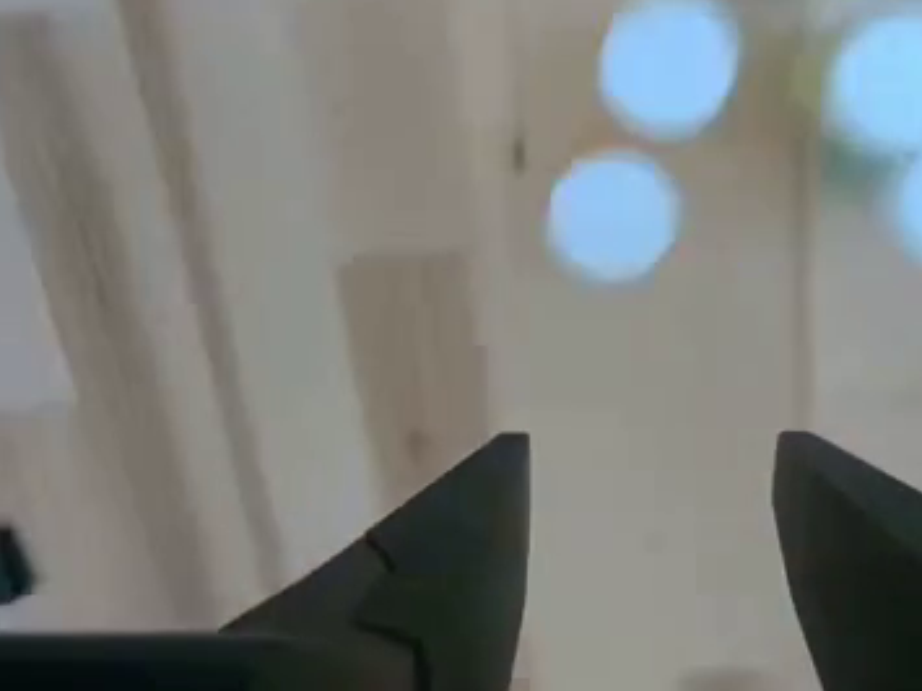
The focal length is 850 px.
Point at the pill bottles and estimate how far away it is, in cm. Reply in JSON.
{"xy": [899, 81], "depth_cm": 16.2}
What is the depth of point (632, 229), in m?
0.172
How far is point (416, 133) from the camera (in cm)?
22.9
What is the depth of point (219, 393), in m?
0.253
